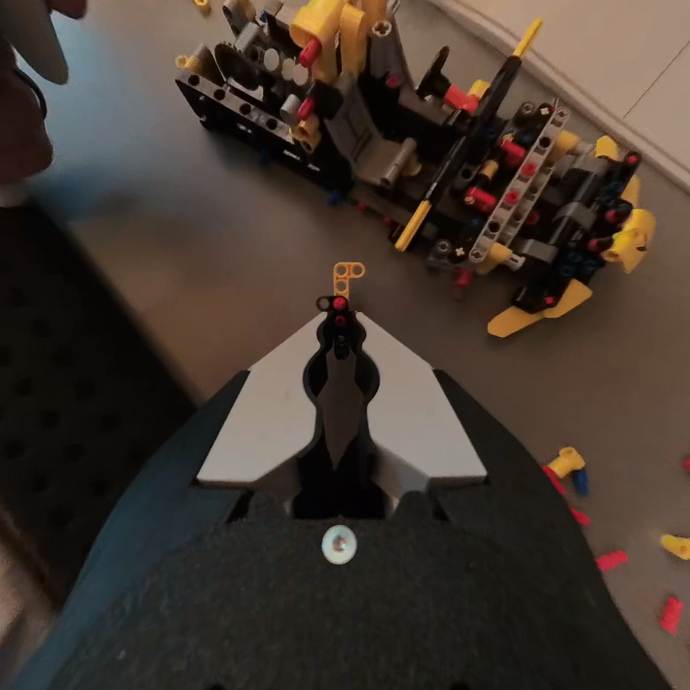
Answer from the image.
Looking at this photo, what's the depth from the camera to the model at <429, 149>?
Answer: 145 mm
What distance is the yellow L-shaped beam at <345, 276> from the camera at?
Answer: 149 mm
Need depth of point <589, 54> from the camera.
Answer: 163 mm
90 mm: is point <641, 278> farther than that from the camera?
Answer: Yes
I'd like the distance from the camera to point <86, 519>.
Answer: 140 mm
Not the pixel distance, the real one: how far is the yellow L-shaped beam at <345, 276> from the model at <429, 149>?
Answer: 76 mm
